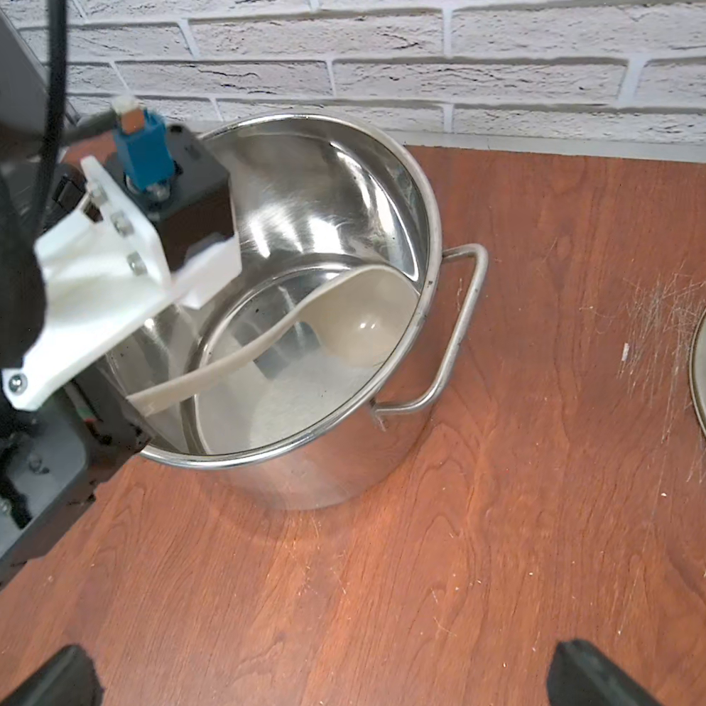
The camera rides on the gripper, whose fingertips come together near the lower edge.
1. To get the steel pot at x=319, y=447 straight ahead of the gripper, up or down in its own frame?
down
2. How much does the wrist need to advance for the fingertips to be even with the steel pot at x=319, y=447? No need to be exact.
7 in
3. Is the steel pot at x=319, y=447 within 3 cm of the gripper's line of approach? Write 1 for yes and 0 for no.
0
